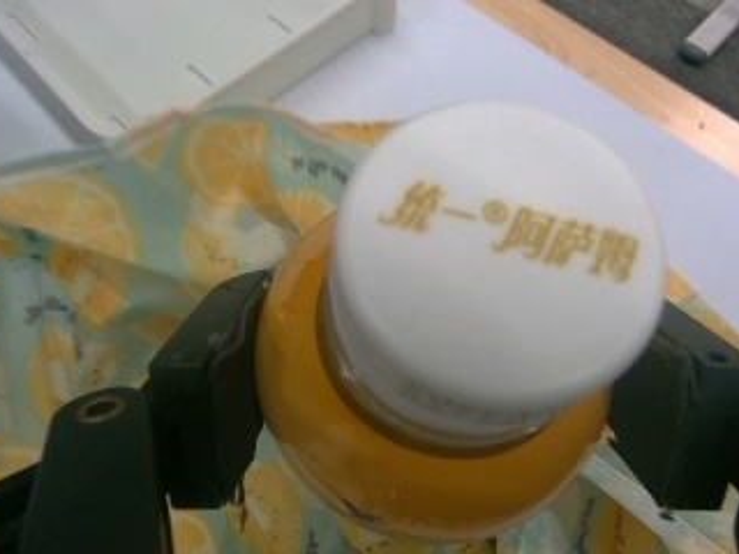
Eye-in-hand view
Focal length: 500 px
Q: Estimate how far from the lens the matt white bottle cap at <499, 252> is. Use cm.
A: 5.2 centimeters
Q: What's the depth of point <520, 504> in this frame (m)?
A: 0.073 meters
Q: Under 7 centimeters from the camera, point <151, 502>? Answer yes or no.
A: yes
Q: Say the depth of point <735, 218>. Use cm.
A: 27.2 centimeters
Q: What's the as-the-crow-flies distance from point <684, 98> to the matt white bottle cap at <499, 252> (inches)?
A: 14.2 inches
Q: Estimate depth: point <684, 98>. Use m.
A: 0.330 meters
